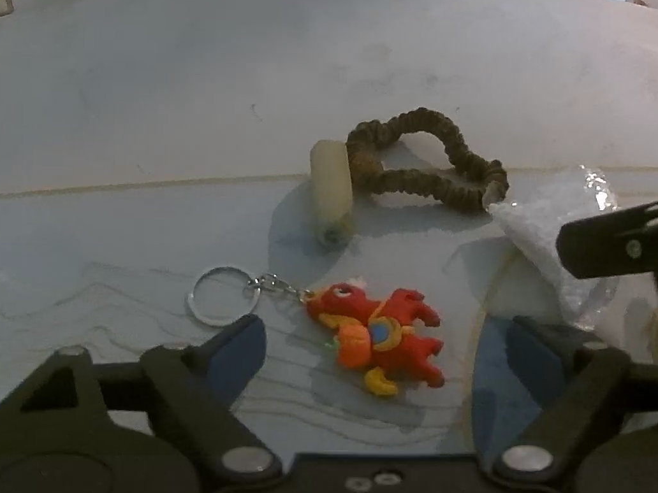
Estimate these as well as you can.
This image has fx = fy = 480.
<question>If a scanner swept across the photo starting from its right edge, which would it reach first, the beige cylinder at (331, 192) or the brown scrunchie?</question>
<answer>the brown scrunchie</answer>
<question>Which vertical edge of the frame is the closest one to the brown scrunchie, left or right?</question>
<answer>right</answer>
